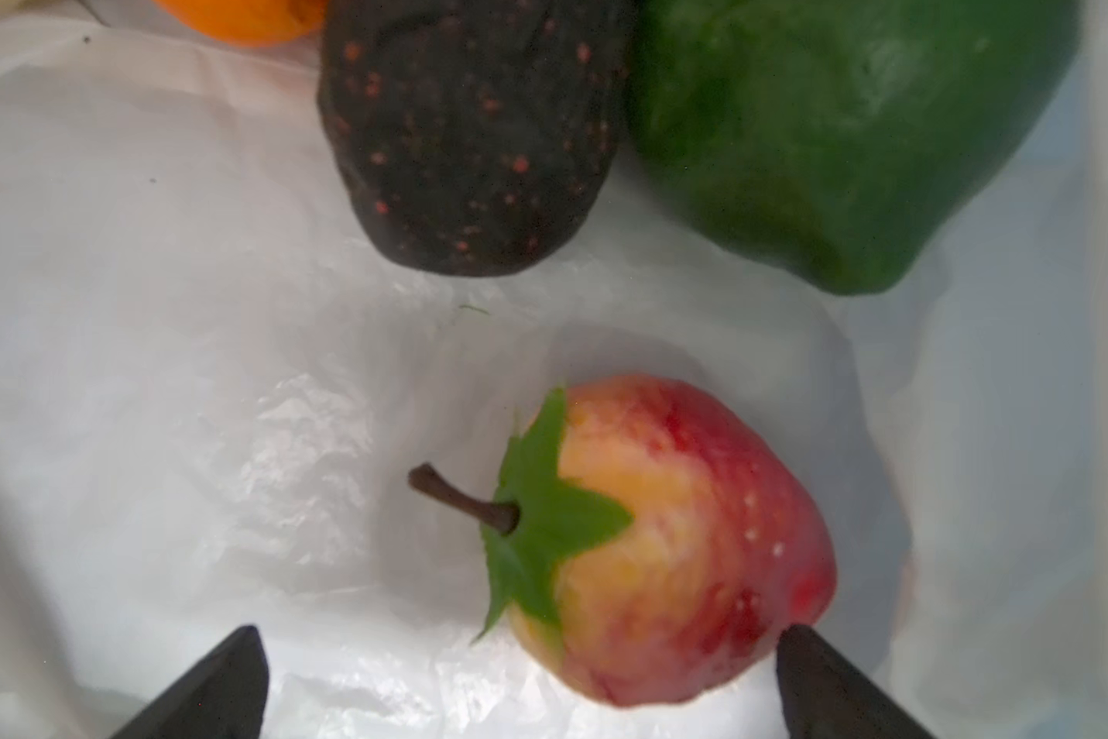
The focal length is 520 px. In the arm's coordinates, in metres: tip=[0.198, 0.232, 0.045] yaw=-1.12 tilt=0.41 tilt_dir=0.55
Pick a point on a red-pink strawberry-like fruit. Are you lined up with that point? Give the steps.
Red-pink strawberry-like fruit: at (679, 548)
Going straight down, the gripper lands at: (516, 640)
Error right in the image ≈ 0.028 m
Error up in the image ≈ 0.020 m
Image right, in the arm's axes = (cos(yaw), sin(yaw)) = (cos(-1.12), sin(-1.12)) = (0.436, -0.900)
Image up, in the arm's axes = (-sin(yaw), cos(yaw)) = (0.900, 0.436)
Move = error right × image right + error up × image up = 0.028 × (0.436, -0.900) + 0.020 × (0.900, 0.436) = (0.030, -0.016) m
Target = tip + move = (0.198, 0.232) + (0.030, -0.016) = (0.228, 0.216) m
Length of the move = √(0.030² + (-0.016)²) = 0.034 m
Lined up (within 0.02 m)? 0.034 ≥ 0.02, so no
